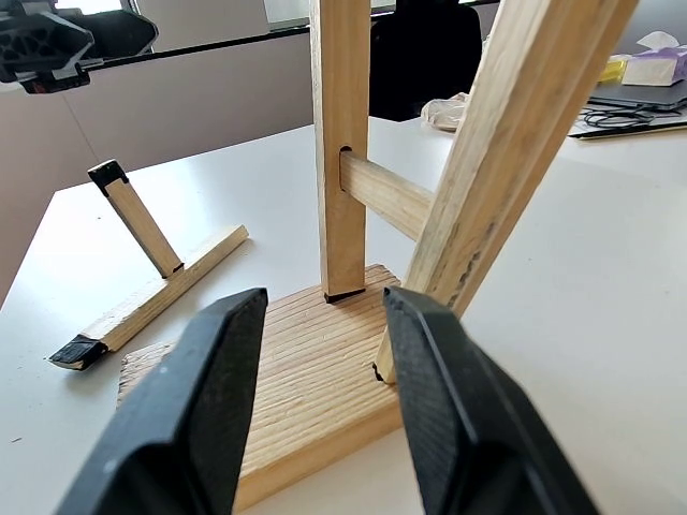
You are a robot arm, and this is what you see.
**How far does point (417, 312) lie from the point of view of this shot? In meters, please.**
0.077 m

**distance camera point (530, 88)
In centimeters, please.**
9.3 cm

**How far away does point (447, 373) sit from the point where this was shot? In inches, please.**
2.4 in

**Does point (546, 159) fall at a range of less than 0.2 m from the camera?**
yes

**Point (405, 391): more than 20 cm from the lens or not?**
no

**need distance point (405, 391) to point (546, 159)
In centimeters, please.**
9.2 cm

